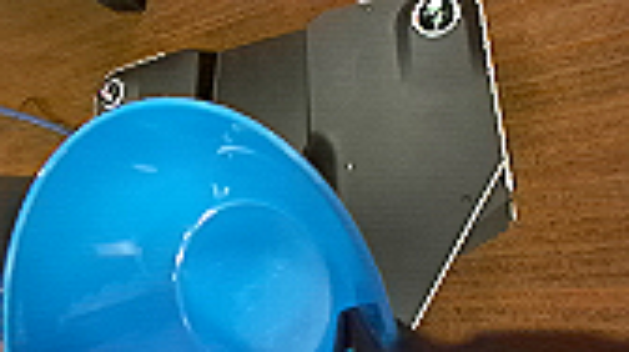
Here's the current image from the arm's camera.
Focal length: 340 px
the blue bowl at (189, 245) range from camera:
187mm
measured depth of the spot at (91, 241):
166mm
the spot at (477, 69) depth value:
406mm
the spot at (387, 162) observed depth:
418mm
